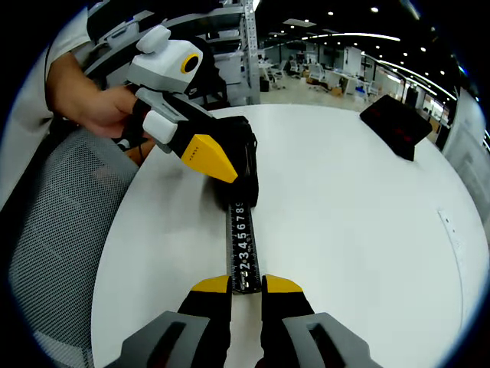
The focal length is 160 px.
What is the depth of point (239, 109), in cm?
43.4
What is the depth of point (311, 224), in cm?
16.2
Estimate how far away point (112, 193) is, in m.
0.218
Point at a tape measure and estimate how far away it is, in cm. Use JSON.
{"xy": [240, 239], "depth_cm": 13.7}
